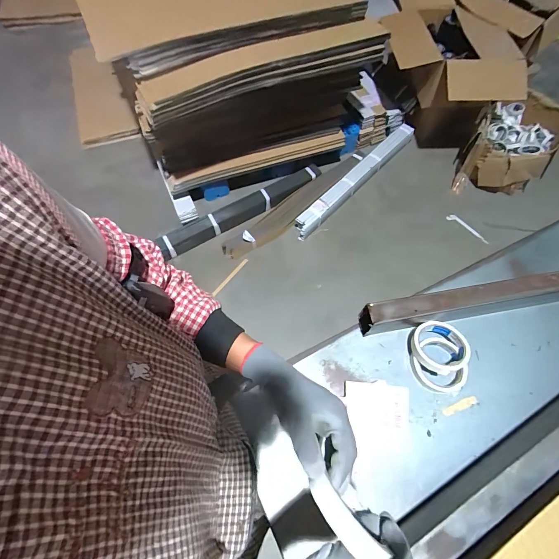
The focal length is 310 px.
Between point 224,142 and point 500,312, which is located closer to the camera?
point 500,312

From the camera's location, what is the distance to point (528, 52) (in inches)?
66.19

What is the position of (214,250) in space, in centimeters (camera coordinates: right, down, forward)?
(-33.1, -14.6, 159.7)

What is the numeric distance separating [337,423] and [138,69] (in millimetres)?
1302

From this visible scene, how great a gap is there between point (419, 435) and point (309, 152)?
155.8 cm

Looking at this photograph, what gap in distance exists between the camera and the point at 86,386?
189 mm

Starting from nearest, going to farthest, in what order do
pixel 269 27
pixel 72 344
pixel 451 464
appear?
pixel 72 344 < pixel 451 464 < pixel 269 27

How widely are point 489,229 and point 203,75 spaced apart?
5.493ft

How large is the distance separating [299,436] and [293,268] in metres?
1.349

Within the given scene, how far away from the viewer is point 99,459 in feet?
0.620

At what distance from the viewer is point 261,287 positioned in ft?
5.289

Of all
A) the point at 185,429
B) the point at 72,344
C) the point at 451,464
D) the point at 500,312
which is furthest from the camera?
the point at 500,312

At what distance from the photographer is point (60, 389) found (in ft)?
0.575

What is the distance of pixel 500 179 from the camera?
5.481ft

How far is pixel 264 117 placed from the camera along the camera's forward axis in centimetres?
159.6

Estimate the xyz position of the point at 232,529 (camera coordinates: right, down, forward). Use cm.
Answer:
(-4.4, 23.4, 29.4)

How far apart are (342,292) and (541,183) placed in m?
1.209

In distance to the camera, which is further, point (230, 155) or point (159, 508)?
point (230, 155)

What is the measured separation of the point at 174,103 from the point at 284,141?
72.0cm

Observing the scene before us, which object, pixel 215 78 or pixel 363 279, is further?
pixel 363 279

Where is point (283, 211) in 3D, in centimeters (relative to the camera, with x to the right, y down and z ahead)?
(2.3, -36.2, 168.1)

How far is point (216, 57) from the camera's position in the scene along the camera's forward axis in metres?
1.167

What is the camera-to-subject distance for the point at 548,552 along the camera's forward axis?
14.34 inches
